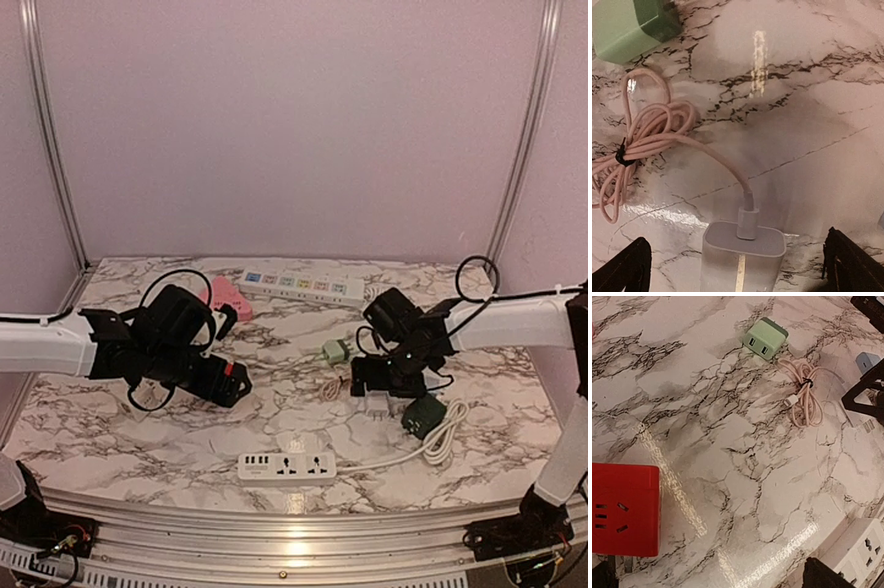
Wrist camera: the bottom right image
How far forward until the jaws are level with the red cube socket at (614,509), in mm? About 42 mm along the axis.
In the image from the wrist camera, what shift lines the gripper up on the red cube socket at (614,509), in mm? Approximately 59 mm left and 5 mm up.
